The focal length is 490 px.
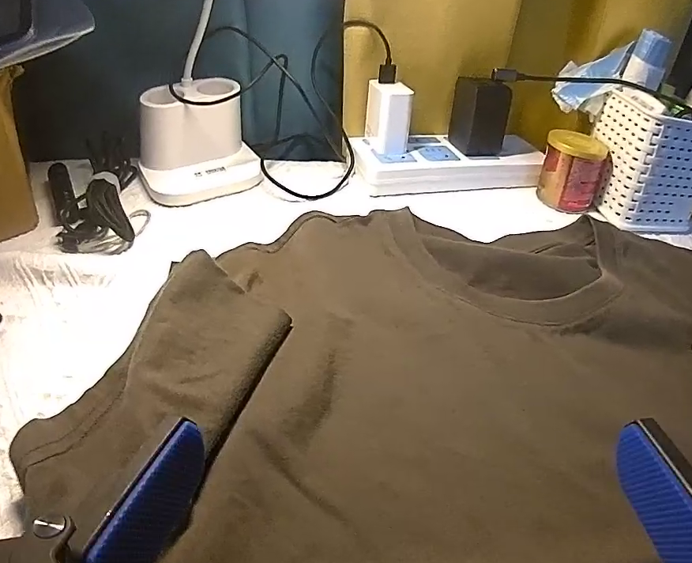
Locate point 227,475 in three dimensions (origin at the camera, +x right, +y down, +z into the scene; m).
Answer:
(-0.052, 0.081, 0.190)

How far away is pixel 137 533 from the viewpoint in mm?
77

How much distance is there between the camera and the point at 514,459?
207 mm

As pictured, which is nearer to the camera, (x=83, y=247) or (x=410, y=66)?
(x=83, y=247)

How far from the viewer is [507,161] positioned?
1.370ft

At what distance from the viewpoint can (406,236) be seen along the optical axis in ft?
1.092

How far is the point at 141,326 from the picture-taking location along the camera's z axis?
0.262 m

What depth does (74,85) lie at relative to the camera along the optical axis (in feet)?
1.198

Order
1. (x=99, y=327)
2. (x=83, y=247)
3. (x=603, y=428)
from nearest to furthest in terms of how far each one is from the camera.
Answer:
(x=603, y=428) < (x=99, y=327) < (x=83, y=247)

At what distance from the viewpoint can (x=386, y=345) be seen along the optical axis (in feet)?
0.864

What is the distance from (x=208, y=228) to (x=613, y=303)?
290 millimetres

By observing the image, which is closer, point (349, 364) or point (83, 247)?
point (349, 364)

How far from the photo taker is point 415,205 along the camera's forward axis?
15.46 inches

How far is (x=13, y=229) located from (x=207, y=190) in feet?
0.551

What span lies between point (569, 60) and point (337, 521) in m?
0.454

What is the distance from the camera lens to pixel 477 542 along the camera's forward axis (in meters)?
0.175

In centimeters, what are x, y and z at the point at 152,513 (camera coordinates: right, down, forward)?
(-4.0, 4.5, 8.3)

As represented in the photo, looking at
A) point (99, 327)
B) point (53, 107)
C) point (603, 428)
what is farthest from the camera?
point (53, 107)

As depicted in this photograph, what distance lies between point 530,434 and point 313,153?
0.329 meters

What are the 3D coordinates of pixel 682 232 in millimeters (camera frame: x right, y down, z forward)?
(321, -48, 383)

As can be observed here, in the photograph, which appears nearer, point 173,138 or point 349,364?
point 349,364

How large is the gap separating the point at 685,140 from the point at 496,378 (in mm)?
278

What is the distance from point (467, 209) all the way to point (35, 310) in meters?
0.336
